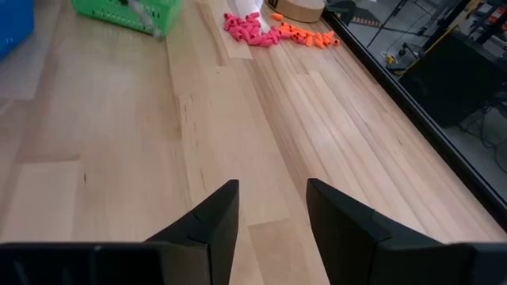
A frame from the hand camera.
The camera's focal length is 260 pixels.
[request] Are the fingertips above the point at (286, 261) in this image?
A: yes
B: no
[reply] A: yes
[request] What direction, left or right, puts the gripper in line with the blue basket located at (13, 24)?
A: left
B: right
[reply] A: left
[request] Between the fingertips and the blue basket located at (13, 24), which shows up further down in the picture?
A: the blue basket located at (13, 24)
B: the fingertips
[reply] B: the fingertips
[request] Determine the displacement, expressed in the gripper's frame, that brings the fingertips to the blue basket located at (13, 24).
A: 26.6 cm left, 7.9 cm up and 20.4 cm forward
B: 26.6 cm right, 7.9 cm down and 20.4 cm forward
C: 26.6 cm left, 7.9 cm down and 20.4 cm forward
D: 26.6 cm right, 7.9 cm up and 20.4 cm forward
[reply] A: 26.6 cm left, 7.9 cm up and 20.4 cm forward
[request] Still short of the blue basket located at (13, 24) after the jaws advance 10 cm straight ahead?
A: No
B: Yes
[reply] B: Yes
